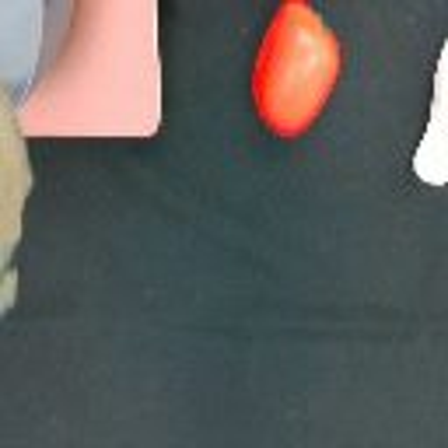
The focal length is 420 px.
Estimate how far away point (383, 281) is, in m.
0.368
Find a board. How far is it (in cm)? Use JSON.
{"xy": [103, 78], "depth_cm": 27.9}
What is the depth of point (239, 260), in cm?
35.9
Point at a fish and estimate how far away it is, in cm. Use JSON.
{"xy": [435, 145], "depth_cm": 32.3}
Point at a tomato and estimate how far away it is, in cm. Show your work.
Position in the image: (295, 68)
Edges: (261, 55), (335, 85)
Apparent size = sqrt((335 - 261)^2 + (85 - 55)^2) = 80 px
Actual size: about 5.2 cm
Distance = focal length * actual size / apparent size = 420 * 5.2 / 80 = 27.3 cm
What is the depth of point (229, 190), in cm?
34.0
